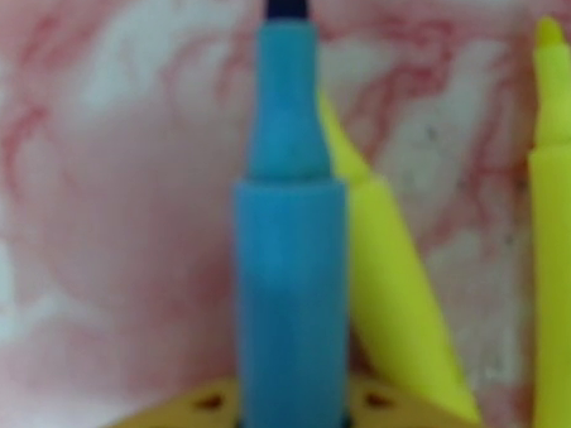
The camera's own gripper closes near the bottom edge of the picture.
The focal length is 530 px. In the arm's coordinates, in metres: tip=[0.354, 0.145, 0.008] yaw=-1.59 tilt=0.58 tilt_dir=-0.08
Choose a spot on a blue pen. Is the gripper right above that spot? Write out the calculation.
Blue pen: at (289, 197)
Spot straight below the gripper: (314, 406)
Offset right in the image: about -0.005 m
Offset up in the image: about 0.039 m
Image right, in the arm's axes = (cos(yaw), sin(yaw)) = (cos(-1.59), sin(-1.59)) = (-0.019, -1.000)
Image up, in the arm's axes = (-sin(yaw), cos(yaw)) = (1.000, -0.019)
Move = offset right * image right + offset up * image up = -0.005 * (-0.019, -1.000) + 0.039 * (1.000, -0.019) = (0.039, 0.004) m
New position = tip + move = (0.354, 0.145) + (0.039, 0.004) = (0.393, 0.149) m
Length of the move = sqrt(0.039^2 + 0.004^2) = 0.039 m
Lined up (within 0.02 m)? 0.039 >= 0.02, so no
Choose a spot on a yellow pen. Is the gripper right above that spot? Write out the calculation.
Yellow pen: at (399, 298)
Spot straight below the gripper: (314, 406)
Offset right in the image: about 0.014 m
Offset up in the image: about 0.022 m
Image right, in the arm's axes = (cos(yaw), sin(yaw)) = (cos(-1.59), sin(-1.59)) = (-0.019, -1.000)
Image up, in the arm's axes = (-sin(yaw), cos(yaw)) = (1.000, -0.019)
Move = offset right * image right + offset up * image up = 0.014 * (-0.019, -1.000) + 0.022 * (1.000, -0.019) = (0.022, -0.014) m
New position = tip + move = (0.354, 0.145) + (0.022, -0.014) = (0.376, 0.131) m
Length of the move = sqrt(0.022^2 + (-0.014)^2) = 0.026 m
Lined up (within 0.02 m)? 0.026 >= 0.02, so no
